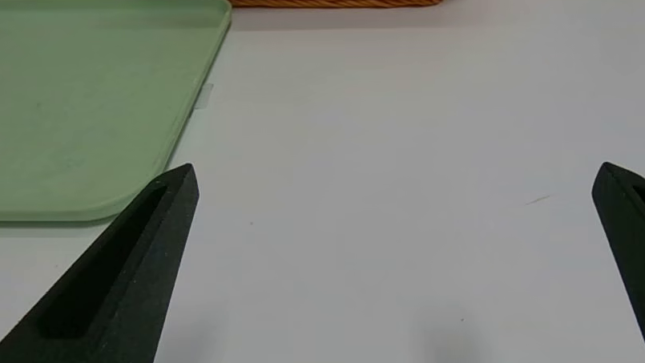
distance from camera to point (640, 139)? 11.5 inches.
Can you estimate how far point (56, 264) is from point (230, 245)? 3.1 inches.
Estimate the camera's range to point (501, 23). 16.6 inches.
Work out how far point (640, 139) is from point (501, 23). 6.7 inches.
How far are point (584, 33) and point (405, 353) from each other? 12.8 inches.
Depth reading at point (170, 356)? 7.9 inches.
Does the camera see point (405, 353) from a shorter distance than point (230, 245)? Yes.
